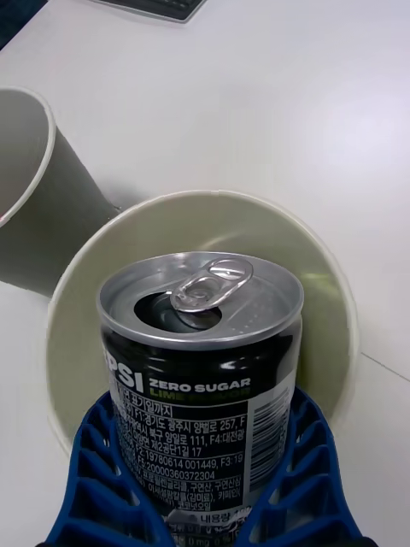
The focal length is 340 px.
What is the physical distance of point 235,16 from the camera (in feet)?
2.180

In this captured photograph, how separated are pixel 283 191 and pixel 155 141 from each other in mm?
246

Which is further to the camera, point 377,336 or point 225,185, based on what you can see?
point 225,185

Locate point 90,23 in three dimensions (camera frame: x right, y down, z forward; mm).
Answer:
(-259, -588, 771)

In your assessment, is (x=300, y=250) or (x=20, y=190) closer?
(x=300, y=250)

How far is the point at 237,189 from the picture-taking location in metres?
0.505

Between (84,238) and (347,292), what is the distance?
301 millimetres

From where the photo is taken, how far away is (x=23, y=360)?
0.488 meters

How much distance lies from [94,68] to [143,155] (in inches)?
11.46

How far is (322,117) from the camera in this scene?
1.704 ft

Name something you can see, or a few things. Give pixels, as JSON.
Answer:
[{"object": "can", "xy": [202, 363]}]

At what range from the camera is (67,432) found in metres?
0.214

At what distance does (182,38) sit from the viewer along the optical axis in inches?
26.54

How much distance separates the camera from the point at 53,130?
1.064ft

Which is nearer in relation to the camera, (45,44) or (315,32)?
(315,32)

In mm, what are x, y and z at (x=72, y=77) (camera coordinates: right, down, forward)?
(-276, -424, 708)

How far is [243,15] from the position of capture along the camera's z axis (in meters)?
0.660

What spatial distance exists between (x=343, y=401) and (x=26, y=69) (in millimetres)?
920
